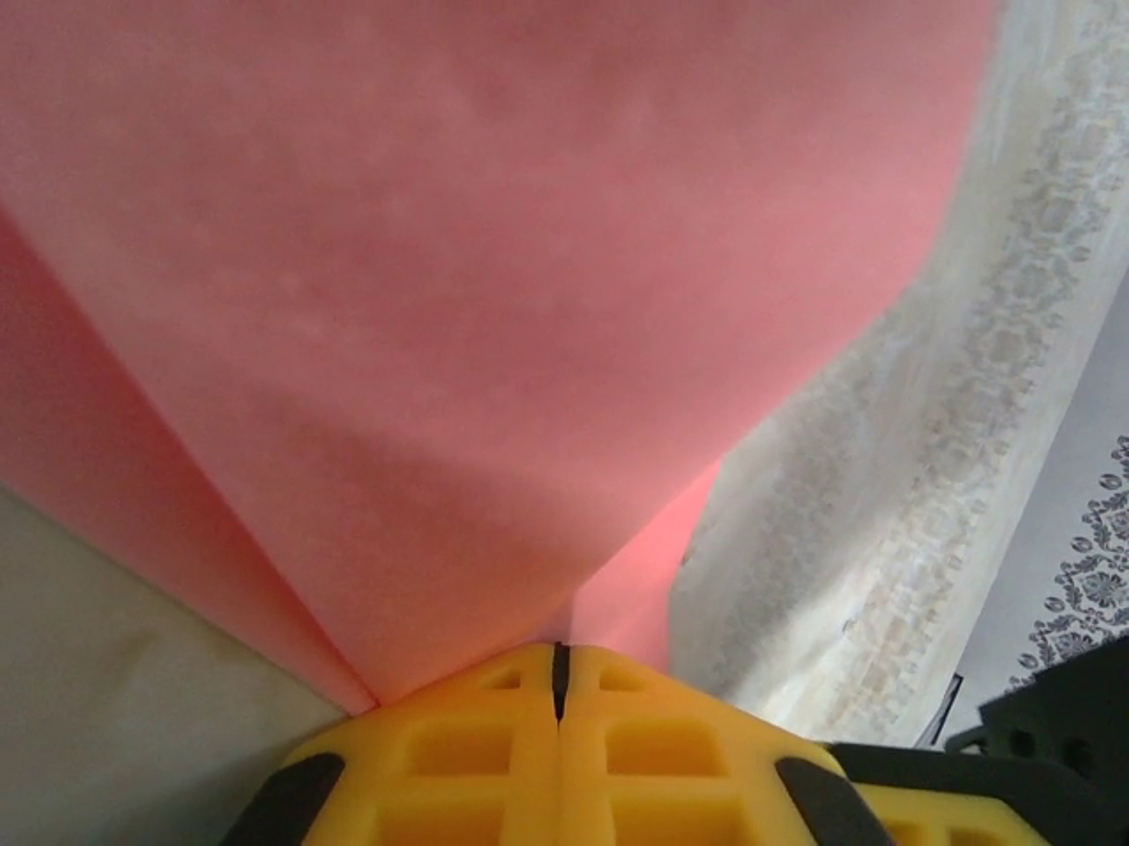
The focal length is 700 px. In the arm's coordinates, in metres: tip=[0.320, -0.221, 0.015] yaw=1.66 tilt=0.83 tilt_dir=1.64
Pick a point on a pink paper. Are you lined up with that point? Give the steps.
Pink paper: at (452, 277)
Going straight down, the gripper lands at: (540, 669)
Gap right in the image ≈ -0.010 m
Gap up in the image ≈ 0.056 m
Image right, in the arm's axes = (cos(yaw), sin(yaw)) = (cos(1.66), sin(1.66)) = (-0.089, 0.996)
Image up, in the arm's axes = (-sin(yaw), cos(yaw)) = (-0.996, -0.089)
Move = gap right × image right + gap up × image up = -0.010 × (-0.089, 0.996) + 0.056 × (-0.996, -0.089) = (-0.055, -0.015) m
Target = tip + move = (0.320, -0.221) + (-0.055, -0.015) = (0.265, -0.236) m
Distance to move = √((-0.055)² + (-0.015)²) = 0.057 m
Lined up (within 0.02 m)? 0.057 ≥ 0.02, so no
